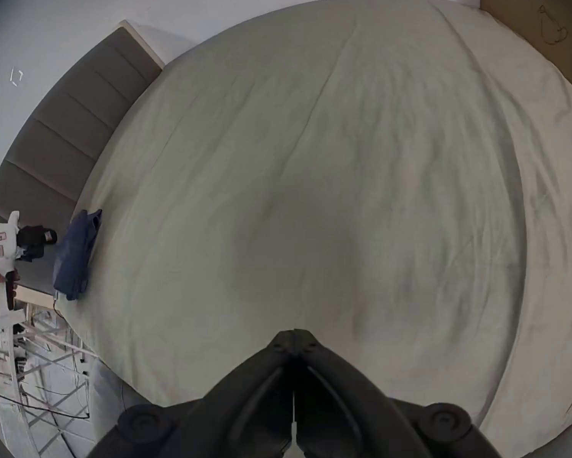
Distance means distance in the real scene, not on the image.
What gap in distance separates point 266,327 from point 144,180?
0.314 metres

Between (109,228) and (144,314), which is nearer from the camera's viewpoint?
(144,314)

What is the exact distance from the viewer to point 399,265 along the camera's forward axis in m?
0.137

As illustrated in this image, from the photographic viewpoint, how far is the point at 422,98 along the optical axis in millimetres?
184

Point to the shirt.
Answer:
[76,255]

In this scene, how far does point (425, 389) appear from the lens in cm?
9.7

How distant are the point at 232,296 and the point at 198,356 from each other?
69 millimetres

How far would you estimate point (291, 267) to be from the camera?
16.6 centimetres

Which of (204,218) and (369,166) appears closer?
(369,166)

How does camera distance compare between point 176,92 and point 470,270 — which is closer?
point 470,270

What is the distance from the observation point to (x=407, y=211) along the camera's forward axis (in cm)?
14.9

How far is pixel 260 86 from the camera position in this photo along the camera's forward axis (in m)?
0.289

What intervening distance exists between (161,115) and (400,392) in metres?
0.606

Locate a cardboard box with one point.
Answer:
(544, 2)

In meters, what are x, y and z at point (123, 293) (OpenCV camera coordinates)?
(-0.222, 0.083, 0.233)

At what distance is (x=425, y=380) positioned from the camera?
0.100m

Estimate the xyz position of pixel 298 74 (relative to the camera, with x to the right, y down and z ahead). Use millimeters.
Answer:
(17, -230, 271)

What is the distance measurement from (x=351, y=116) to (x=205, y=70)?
450 mm

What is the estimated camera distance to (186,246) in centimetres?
21.5
